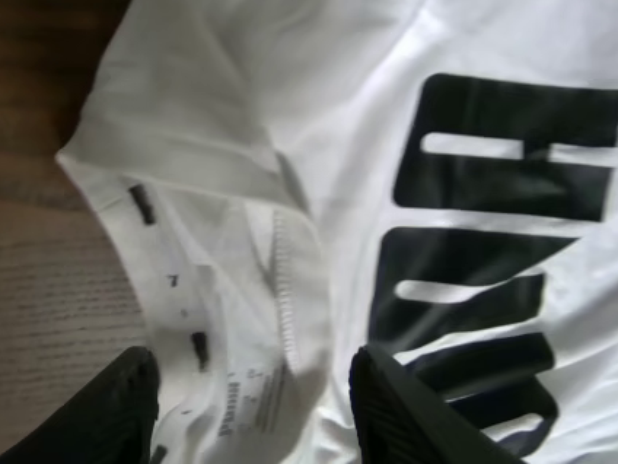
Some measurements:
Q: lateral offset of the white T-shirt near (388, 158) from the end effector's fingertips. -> 0.049 m right
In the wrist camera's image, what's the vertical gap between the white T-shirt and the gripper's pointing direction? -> 0.011 m up
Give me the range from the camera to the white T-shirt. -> 0.172 m
